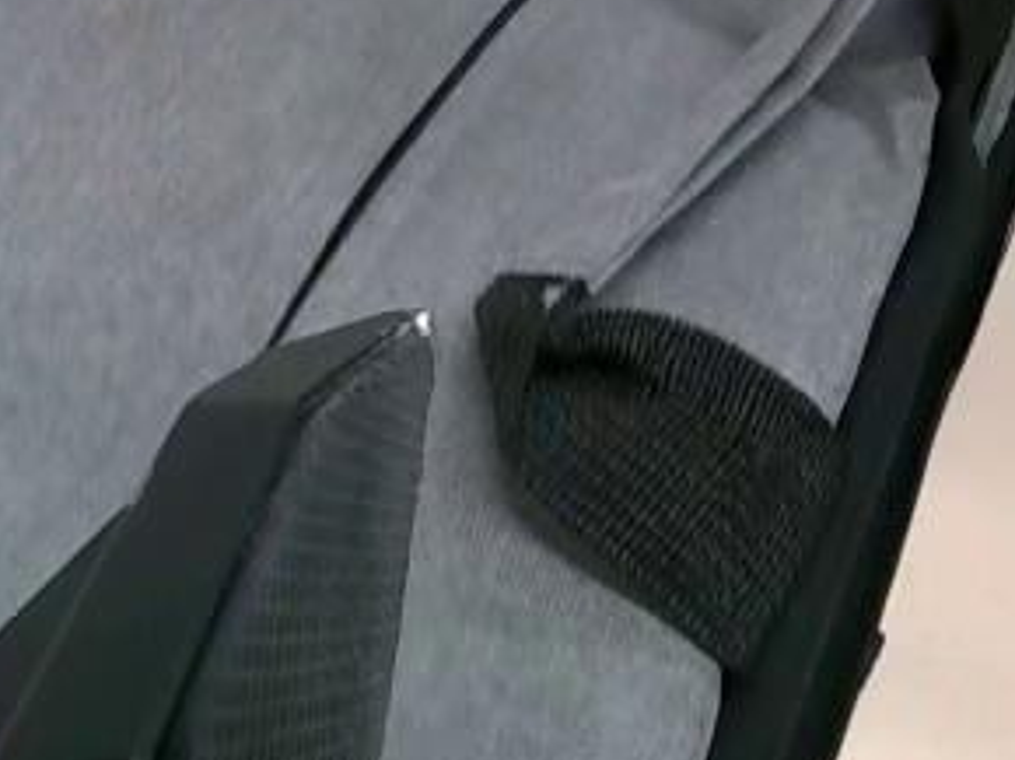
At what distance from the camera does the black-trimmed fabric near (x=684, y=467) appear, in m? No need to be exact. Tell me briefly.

From the lens, the black-trimmed fabric near (x=684, y=467) is about 0.21 metres away.

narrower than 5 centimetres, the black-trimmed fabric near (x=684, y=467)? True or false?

true

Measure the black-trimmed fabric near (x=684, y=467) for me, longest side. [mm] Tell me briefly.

The overall length of the black-trimmed fabric near (x=684, y=467) works out to 63 millimetres.

